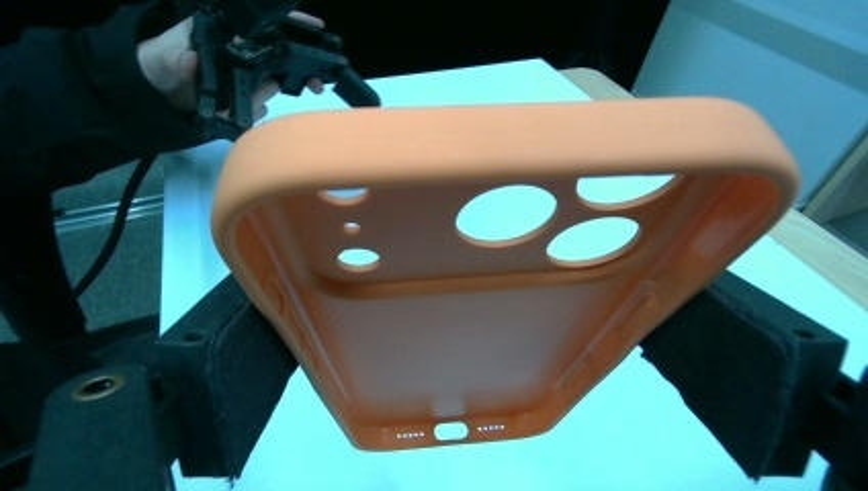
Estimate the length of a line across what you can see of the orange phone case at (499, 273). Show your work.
Physical size ≈ 6.9 cm
Edges: (240, 284), (727, 265)
Size in the image = √((727 − 240)² + (284 − 265)²) = 487 px
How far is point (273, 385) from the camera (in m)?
0.08
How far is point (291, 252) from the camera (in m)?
0.07
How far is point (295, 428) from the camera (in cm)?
26.0
